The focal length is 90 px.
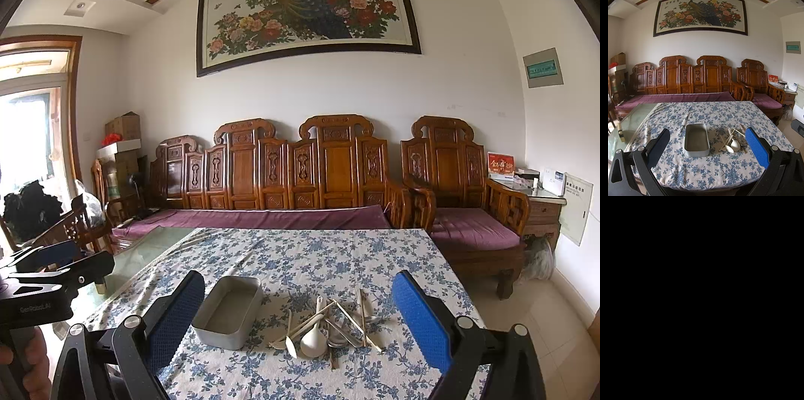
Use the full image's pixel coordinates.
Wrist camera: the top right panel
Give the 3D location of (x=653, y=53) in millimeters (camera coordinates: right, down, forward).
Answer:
(-1009, -871, 1434)

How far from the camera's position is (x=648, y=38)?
130.8 centimetres

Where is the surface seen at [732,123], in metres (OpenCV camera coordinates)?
(0.190, 0.183, 0.642)

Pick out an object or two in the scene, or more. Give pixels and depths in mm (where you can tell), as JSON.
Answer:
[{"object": "table", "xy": [722, 114], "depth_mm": 749}, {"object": "grey metal box", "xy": [696, 139], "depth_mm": 493}, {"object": "carved wooden sofa", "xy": [685, 84], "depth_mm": 1566}, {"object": "small bottle", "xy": [620, 132]}]

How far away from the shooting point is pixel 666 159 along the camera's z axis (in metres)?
0.354

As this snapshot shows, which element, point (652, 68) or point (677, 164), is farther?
point (652, 68)

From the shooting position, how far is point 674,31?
1310 mm

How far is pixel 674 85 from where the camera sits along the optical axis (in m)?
1.562

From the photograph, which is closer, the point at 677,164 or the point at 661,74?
the point at 677,164

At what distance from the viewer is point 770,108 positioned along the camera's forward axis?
1086 millimetres

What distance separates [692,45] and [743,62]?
3.196 ft

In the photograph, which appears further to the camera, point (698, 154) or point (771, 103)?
point (771, 103)

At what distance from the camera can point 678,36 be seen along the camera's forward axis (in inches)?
53.62

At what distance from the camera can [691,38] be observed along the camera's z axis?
1395mm

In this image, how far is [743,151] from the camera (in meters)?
0.403

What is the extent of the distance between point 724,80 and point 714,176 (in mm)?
1473

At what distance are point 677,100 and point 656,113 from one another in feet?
1.865

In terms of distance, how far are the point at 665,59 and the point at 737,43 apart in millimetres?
1364
